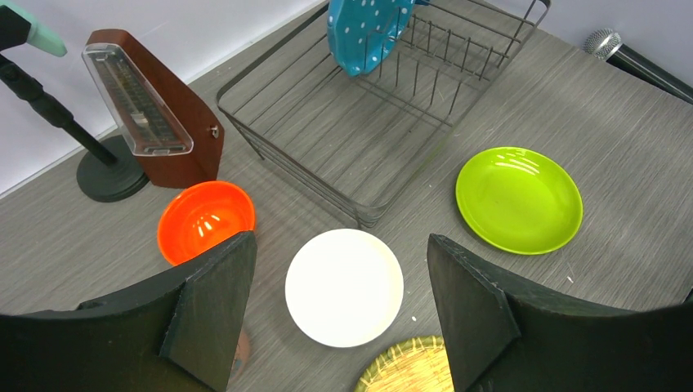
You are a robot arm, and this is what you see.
<question>When the white bowl at column 345, row 281 is moved over to the dish rack at column 352, row 132, does it end up farther from the camera or closer to it?</question>
<answer>farther</answer>
<question>Robot gripper question: is the lime-green plate at column 516, row 191 more than 800 mm from the fingertips in a straight line?</question>
<answer>no</answer>
<question>For the gripper to distance itself from the dish rack at column 352, row 132, does it need to move left or right?</question>
<answer>left</answer>
<question>Which way along the image's horizontal axis does the lime-green plate at column 516, row 191 need to go to meet the white bowl at column 345, row 281? Reply with left or right.</question>
<answer>left</answer>
